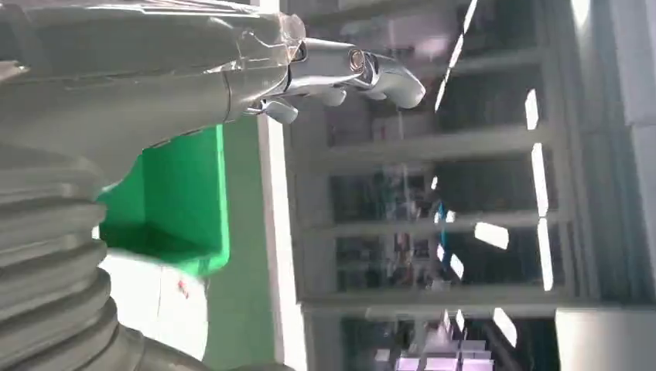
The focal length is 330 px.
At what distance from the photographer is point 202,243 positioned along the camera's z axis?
43.8 centimetres

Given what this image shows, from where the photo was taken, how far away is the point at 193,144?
0.45 m

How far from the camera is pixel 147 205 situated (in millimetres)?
464

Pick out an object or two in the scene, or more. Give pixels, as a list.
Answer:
- green box (178,201)
